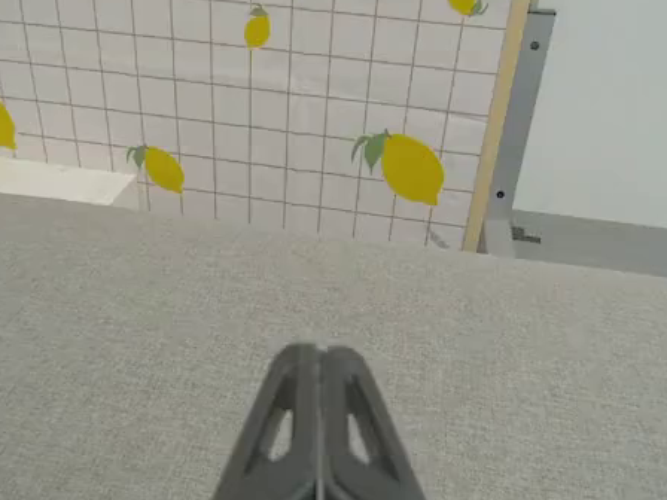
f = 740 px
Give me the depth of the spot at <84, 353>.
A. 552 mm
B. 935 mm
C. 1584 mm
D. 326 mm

D

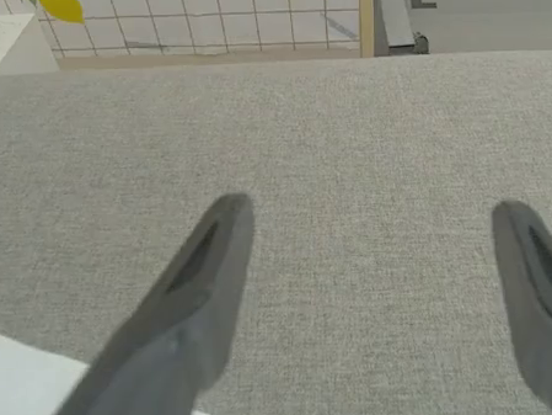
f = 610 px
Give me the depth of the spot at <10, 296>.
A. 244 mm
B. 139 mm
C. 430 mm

A

